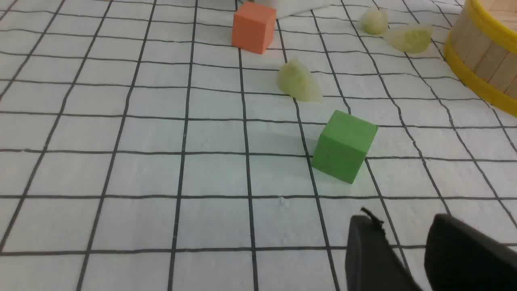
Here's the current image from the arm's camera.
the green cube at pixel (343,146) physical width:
3.4 centimetres
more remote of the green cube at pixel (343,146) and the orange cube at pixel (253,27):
the orange cube
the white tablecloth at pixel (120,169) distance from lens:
25.4 centimetres
